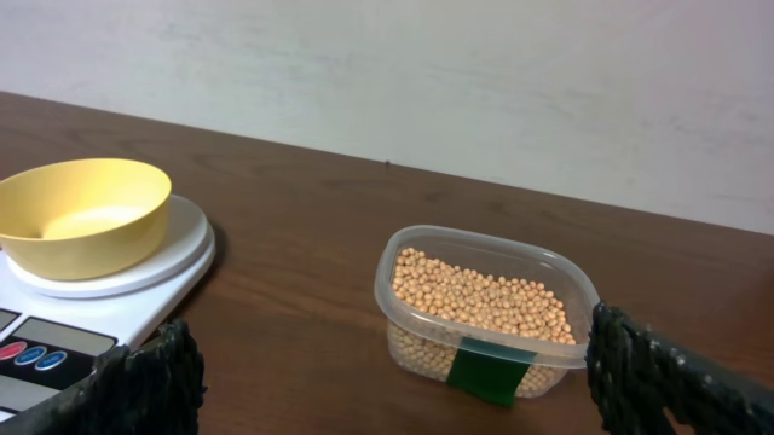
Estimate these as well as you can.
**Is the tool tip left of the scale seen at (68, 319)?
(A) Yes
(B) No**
(B) No

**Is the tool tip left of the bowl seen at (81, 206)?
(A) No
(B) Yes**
(A) No

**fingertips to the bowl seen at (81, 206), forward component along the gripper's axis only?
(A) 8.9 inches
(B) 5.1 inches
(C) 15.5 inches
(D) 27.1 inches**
(A) 8.9 inches

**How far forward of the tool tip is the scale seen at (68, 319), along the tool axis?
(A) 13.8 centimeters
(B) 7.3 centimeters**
(A) 13.8 centimeters

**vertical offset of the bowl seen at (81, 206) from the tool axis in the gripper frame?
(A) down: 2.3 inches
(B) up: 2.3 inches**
(A) down: 2.3 inches

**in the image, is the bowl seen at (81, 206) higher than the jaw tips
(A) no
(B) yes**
(B) yes

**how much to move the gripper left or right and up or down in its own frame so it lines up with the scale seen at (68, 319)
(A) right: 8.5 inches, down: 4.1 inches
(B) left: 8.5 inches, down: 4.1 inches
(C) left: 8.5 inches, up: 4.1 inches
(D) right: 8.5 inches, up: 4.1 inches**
(B) left: 8.5 inches, down: 4.1 inches

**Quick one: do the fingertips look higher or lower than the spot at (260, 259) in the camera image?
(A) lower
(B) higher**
(A) lower

